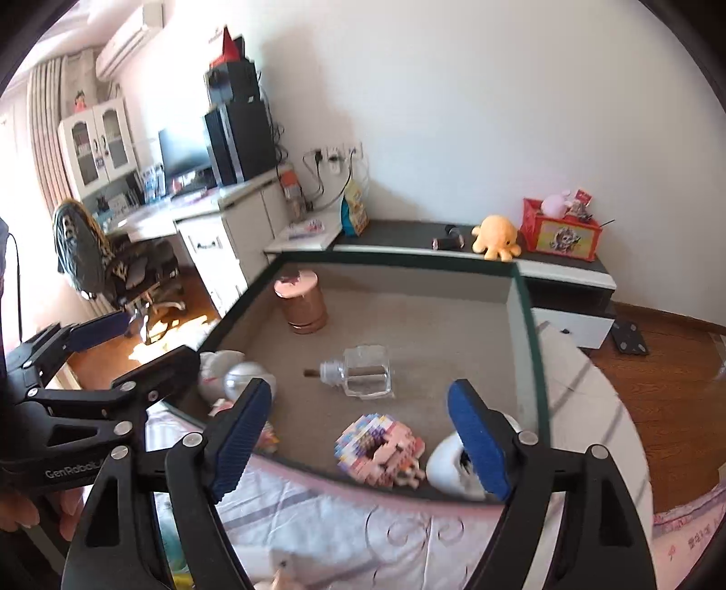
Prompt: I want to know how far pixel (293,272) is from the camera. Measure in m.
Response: The image puts pixel (293,272) at a depth of 0.348 m.

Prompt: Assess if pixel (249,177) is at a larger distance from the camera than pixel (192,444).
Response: Yep.

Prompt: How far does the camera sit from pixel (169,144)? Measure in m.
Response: The distance from the camera to pixel (169,144) comes out to 1.160 m.

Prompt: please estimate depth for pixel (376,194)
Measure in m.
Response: The range from the camera to pixel (376,194) is 1.252 m.

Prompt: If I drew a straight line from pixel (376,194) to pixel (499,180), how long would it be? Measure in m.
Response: The segment joining pixel (376,194) and pixel (499,180) has a length of 0.582 m.

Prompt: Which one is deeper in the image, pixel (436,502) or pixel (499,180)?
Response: Of pixel (499,180) and pixel (436,502), the camera is farther from pixel (499,180).

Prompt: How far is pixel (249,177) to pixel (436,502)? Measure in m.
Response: distance from pixel (249,177) to pixel (436,502) is roughly 1.264 m

